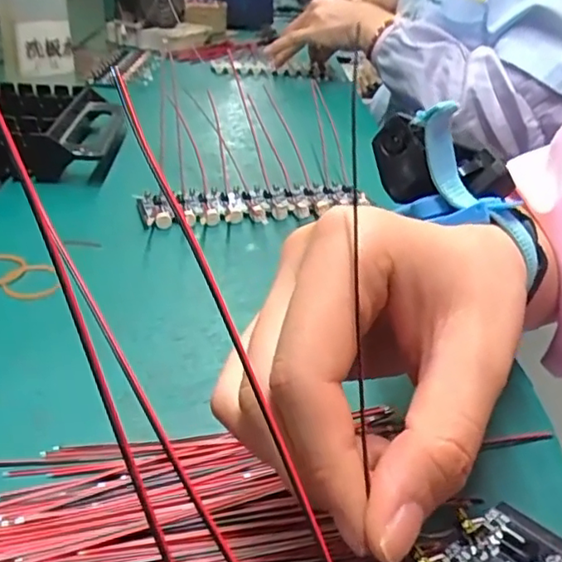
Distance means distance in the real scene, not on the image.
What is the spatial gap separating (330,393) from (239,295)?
0.635 ft

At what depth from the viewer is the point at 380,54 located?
2.278 feet

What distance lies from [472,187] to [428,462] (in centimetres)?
13.4

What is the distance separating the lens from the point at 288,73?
0.793 m

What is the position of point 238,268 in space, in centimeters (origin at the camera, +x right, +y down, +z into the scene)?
(-2.5, -0.8, 35.2)

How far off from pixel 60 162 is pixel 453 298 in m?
0.345

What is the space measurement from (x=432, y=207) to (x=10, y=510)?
178mm

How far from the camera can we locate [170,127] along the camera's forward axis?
0.480 m

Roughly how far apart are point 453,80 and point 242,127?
0.235m

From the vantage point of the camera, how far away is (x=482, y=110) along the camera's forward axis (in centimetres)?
62.8

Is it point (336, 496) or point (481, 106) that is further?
point (481, 106)

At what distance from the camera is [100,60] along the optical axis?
0.693 meters

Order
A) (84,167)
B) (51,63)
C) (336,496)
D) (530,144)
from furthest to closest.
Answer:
(530,144) > (51,63) > (84,167) > (336,496)

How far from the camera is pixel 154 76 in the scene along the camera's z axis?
0.700m

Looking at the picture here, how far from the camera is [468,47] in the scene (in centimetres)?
67.4

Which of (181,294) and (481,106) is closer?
(181,294)

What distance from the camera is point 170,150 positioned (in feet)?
1.547

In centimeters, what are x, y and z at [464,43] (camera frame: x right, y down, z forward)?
(20.5, -26.5, 66.9)

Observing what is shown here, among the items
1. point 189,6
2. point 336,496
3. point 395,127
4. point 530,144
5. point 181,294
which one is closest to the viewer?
point 336,496

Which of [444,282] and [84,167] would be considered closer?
[444,282]

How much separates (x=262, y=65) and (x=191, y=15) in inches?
8.95

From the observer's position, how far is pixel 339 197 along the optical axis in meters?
0.454

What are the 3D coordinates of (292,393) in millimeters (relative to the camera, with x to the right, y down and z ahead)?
(3, 26, 139)
